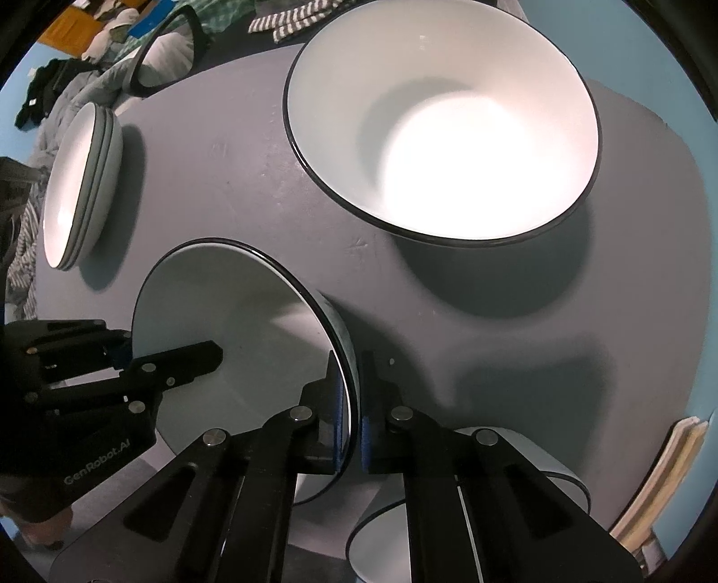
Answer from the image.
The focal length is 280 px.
What distance is the spot at (481, 343) from the camera at?
~118 millimeters
how far away is the spot at (135, 250) from the spot at (385, 109)
~207 millimeters
Depth of the spot at (264, 282) from the viewer?
~119 millimeters
depth of the spot at (315, 322)
~124 millimeters
How far is it from the spot at (299, 189) over to the spot at (315, 322)?
~69 millimeters
Check which of the spot at (299, 189) and the spot at (357, 168) is farther from the camera.
the spot at (299, 189)
hey which is further back, the spot at (135, 250) or the spot at (385, 109)
the spot at (135, 250)
